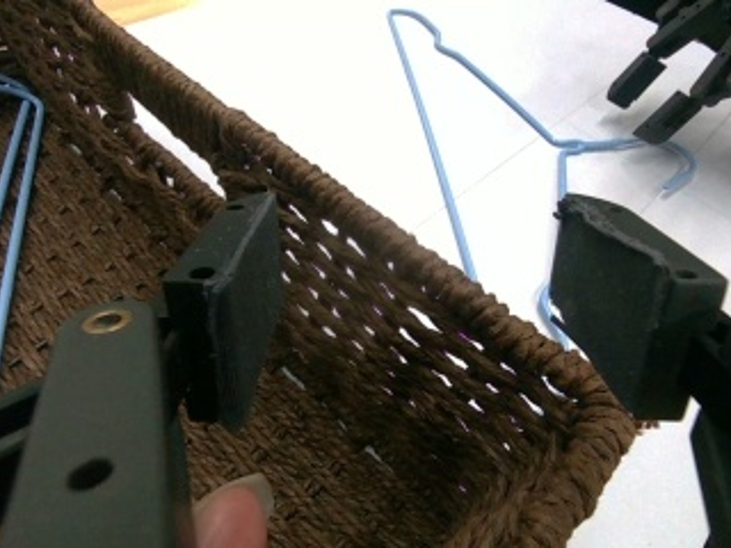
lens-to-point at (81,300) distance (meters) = 0.241
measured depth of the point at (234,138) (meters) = 0.167
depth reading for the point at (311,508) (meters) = 0.194
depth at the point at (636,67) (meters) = 0.361
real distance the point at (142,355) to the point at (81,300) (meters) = 0.202
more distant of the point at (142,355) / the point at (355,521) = point at (355,521)
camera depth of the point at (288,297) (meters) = 0.191
